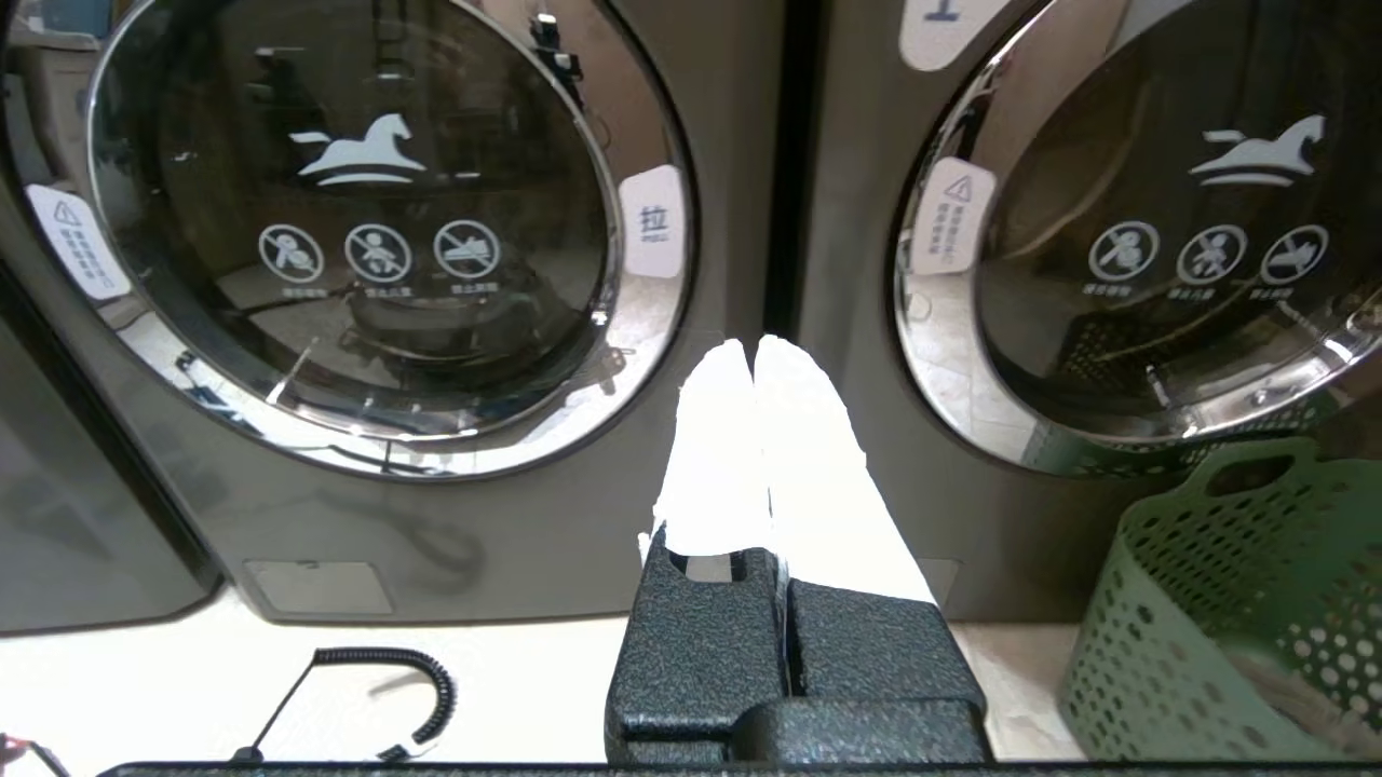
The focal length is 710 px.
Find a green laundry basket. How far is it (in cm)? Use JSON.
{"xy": [1240, 584], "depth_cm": 86.1}
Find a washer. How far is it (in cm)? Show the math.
Pixel: (385, 239)
Edge pixels: (44, 311), (761, 311)
Span in pixels = 761 - 44 = 717 px
Actual span: about 65.5 cm
Distance from the camera = focal length * actual span / span in pixels = 710 * 65.5 / 717 = 64.9 cm
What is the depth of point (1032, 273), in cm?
61.6
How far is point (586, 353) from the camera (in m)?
0.679
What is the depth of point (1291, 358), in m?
0.676
